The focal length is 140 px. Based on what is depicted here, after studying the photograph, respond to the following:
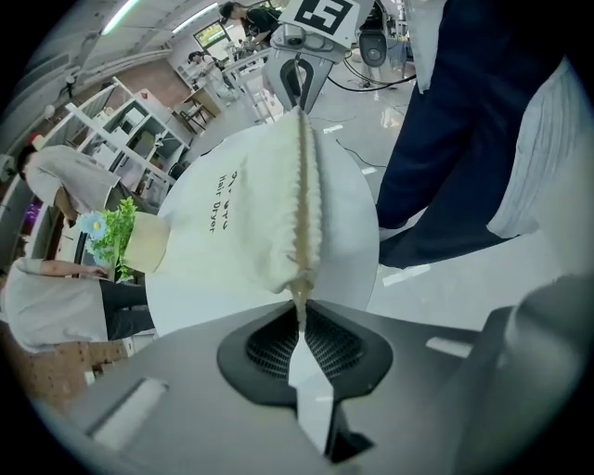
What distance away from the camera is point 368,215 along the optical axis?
0.452 feet

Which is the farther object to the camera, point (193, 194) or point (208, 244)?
point (193, 194)

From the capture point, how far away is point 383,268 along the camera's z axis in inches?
26.66

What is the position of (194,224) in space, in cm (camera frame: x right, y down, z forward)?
(-18.2, -0.8, 20.7)

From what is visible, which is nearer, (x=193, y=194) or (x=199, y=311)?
(x=199, y=311)

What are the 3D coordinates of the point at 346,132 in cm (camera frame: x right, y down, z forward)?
(41.0, -87.5, 107.8)

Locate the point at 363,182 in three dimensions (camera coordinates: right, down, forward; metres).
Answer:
(0.072, -0.055, 0.151)

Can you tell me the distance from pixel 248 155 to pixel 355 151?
3.461 ft

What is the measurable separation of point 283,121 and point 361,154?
0.999 metres

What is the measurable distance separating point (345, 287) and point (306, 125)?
21.9cm

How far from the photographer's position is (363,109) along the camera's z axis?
115.0 centimetres

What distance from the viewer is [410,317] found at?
54.9 cm

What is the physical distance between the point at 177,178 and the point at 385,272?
2.473 metres

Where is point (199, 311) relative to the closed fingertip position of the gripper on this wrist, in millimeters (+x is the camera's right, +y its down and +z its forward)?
(-151, 62, 46)

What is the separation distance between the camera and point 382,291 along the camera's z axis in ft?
2.099

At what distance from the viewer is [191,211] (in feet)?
0.727

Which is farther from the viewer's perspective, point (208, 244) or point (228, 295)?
point (208, 244)

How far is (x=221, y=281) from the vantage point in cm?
15.8

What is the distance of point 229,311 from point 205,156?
1.108ft

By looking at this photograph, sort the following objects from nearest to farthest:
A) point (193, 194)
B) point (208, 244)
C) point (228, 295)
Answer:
point (228, 295), point (208, 244), point (193, 194)

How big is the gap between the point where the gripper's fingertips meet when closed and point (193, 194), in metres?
0.286

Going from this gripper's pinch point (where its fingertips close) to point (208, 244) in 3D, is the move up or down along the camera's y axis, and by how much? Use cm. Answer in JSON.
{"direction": "up", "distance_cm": 3.2}

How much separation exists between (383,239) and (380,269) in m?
0.169

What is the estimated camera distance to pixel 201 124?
222.9 cm

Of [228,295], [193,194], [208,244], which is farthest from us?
[193,194]

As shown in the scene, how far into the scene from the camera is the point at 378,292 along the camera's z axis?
0.645 m
